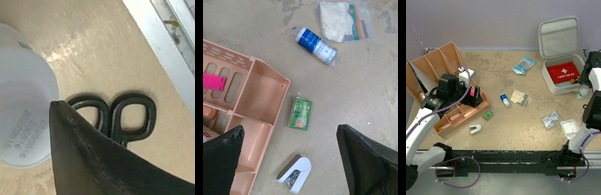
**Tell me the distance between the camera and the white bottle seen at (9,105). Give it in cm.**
Around 15.0 cm.

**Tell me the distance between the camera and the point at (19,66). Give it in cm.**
Around 17.3 cm.

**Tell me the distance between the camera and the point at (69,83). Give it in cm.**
Around 26.6 cm.

